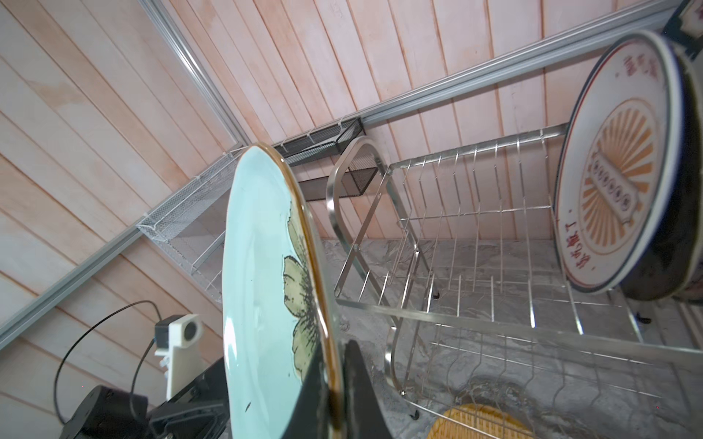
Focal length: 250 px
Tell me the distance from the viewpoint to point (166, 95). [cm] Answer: Roughly 68.4 centimetres.
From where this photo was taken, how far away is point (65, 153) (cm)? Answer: 53.7 centimetres.
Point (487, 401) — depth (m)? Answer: Estimated at 0.397 metres.
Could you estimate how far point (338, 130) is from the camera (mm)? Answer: Depth: 598 millimetres.
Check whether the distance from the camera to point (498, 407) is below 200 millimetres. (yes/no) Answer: No.
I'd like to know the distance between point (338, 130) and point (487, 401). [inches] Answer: Roughly 22.4 inches.
